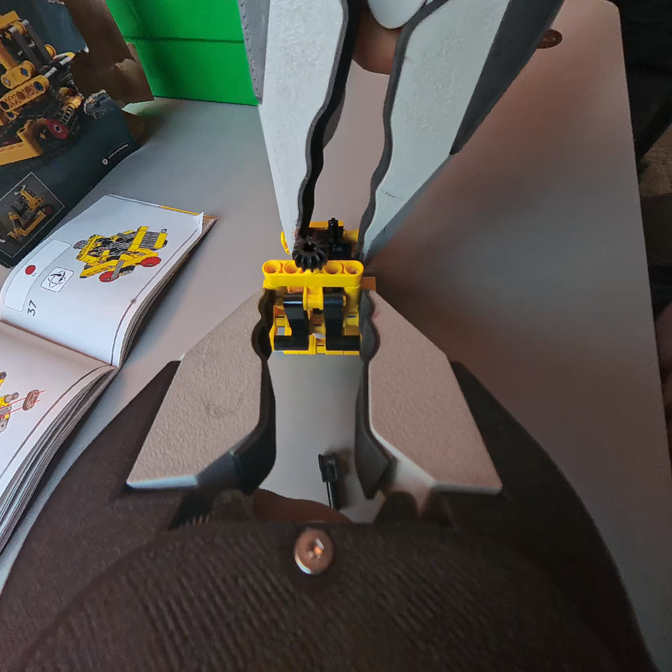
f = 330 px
farthest of the black gear @ <308, 252> and the open instruction booklet @ <68, 304>:
The open instruction booklet.
closest between the grey table @ <497, 313> and point <312, 20>:
Point <312, 20>.
the green bin @ <181, 14> to the open instruction booklet @ <68, 304> straight line:
22.4 centimetres.
closer to camera (point <206, 168> vs the loose black pin @ <329, 475>):
The loose black pin @ <329, 475>.
measured distance the black gear @ <308, 252> to the loose black pin @ <329, 475>:
9.9 centimetres.
point-to-point distance the grey table @ <497, 313>–point <94, 309>:
23.1 centimetres.
the green bin @ <181, 14> depth:
22.2 centimetres.
lens-to-point <424, 315> distance:
18.6 centimetres.
